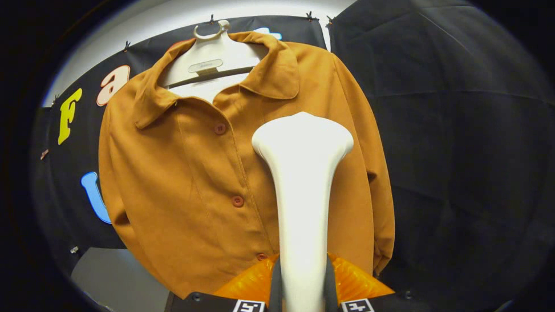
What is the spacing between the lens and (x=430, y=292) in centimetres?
33.7

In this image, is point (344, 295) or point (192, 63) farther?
point (192, 63)

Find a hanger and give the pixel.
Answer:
(209, 56)

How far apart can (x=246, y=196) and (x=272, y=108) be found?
0.431 ft

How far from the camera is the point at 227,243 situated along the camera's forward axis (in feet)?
0.720

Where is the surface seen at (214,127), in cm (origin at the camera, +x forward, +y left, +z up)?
(21.8, 7.7, 4.1)

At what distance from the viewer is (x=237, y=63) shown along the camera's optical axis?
0.236 meters

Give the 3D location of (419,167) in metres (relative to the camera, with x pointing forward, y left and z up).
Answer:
(0.490, -0.467, -0.031)

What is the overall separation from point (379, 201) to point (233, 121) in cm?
25.1

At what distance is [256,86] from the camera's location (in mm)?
216

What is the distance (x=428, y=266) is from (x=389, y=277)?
272mm

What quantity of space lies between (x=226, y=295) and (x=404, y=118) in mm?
716

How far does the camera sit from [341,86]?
0.253 meters

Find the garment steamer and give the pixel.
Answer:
(302, 191)

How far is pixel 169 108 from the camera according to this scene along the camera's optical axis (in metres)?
0.206

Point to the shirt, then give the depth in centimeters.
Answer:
(221, 179), 22.1 centimeters

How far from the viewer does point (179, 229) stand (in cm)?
20.9

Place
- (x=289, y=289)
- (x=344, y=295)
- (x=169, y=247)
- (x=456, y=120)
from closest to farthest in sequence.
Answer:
(x=344, y=295) → (x=289, y=289) → (x=169, y=247) → (x=456, y=120)

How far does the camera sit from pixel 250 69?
0.242 meters

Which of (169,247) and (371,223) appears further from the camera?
(371,223)
